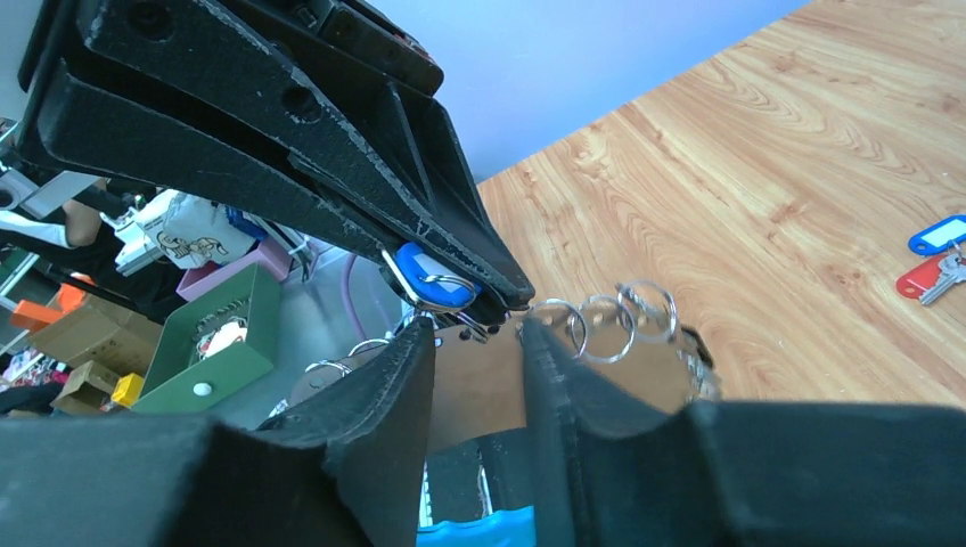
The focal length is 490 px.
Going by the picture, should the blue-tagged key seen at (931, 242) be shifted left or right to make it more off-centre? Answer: right
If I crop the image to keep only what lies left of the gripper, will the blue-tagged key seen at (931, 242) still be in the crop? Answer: no
